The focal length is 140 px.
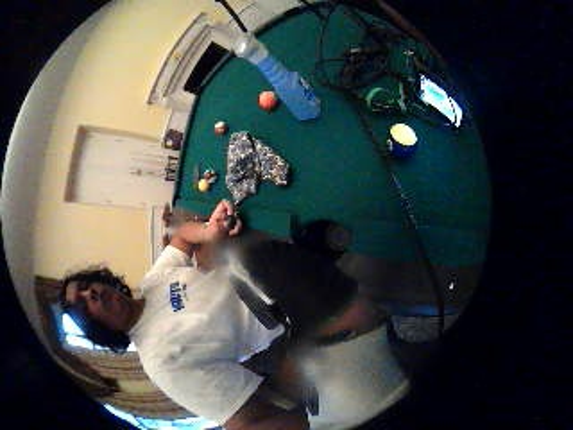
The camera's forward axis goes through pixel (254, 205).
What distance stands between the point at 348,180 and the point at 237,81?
30.53 inches

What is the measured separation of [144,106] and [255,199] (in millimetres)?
3243

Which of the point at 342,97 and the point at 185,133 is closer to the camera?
the point at 342,97

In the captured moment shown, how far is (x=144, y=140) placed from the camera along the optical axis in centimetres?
219.9

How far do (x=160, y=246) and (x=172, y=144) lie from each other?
6.379ft

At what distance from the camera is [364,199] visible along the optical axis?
209mm

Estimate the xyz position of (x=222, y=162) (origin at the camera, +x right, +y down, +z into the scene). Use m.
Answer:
(-0.133, -0.186, 0.570)

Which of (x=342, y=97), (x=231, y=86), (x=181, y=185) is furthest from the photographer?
(x=181, y=185)

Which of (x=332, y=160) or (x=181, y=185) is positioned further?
(x=181, y=185)

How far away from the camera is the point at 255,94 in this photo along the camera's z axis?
0.462 metres

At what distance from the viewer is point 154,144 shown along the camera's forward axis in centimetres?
233.5

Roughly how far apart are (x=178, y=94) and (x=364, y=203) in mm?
3242

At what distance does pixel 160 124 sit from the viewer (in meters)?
2.203

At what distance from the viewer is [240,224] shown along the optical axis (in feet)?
1.255

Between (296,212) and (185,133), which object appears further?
(185,133)

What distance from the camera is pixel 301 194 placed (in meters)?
0.305

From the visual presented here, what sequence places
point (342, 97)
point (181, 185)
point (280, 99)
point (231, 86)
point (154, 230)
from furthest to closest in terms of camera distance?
1. point (154, 230)
2. point (181, 185)
3. point (231, 86)
4. point (280, 99)
5. point (342, 97)

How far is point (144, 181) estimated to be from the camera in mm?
2303

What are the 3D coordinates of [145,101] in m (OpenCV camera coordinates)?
(-2.081, -2.015, 1.774)

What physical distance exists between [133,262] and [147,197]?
127.9cm

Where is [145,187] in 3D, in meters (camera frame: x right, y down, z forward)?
(-2.185, -0.372, 2.333)

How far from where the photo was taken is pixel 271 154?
0.330 m

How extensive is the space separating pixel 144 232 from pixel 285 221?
9.384 ft
